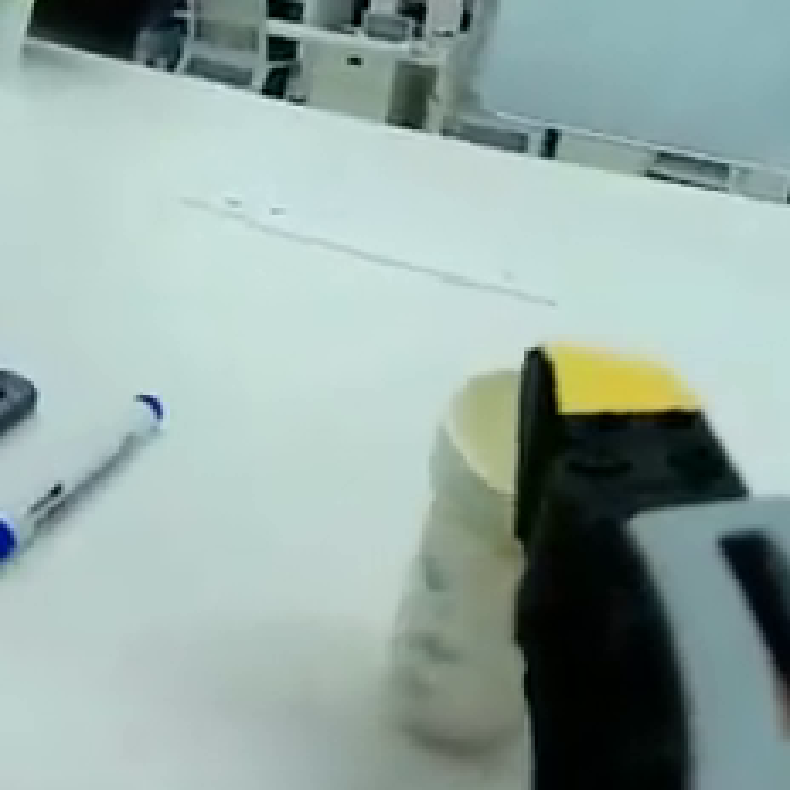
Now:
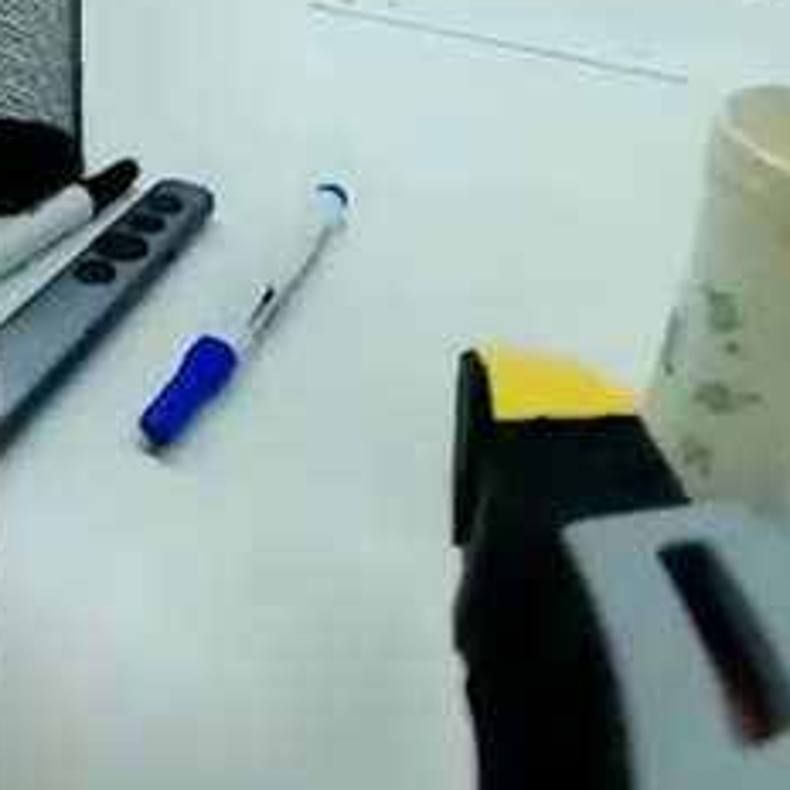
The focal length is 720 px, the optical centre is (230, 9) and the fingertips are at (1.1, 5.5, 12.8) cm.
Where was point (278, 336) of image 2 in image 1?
[65, 526]
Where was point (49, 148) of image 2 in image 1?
out of view
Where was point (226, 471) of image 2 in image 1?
out of view
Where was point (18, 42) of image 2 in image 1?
out of view
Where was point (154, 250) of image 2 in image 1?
out of view
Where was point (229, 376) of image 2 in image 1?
[7, 554]
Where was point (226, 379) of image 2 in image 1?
[3, 557]
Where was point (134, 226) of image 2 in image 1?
out of view
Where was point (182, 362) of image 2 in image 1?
out of view
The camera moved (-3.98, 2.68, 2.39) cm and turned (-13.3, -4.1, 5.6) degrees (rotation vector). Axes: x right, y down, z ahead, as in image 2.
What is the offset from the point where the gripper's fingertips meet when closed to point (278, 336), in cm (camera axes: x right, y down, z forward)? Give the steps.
Match in image 1: (65, 526)
Lens distortion: too large to triangulate
Estimated depth ≈ 20.0 cm
Right of the camera ≈ 1.4 cm
Down from the camera ≈ 9.8 cm
From the fingertips = (right, down, depth) − fingertips = (1.4, 9.8, 20.0) − (1.1, 5.5, 12.8) = (0.3, 4.3, 7.2) cm
Would closing now pinch that exact spot? no
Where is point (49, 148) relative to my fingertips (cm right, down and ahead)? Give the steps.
Match in image 1: out of view, so can't triangulate
Estimated depth ≈ 25.7 cm
Right of the camera ≈ -6.7 cm
Down from the camera ≈ 5.1 cm
From the fingertips = (right, down, depth) − fingertips = (-6.7, 5.1, 25.7) − (1.1, 5.5, 12.8) = (-7.8, -0.4, 12.9) cm
Would closing now pinch that exact spot? no
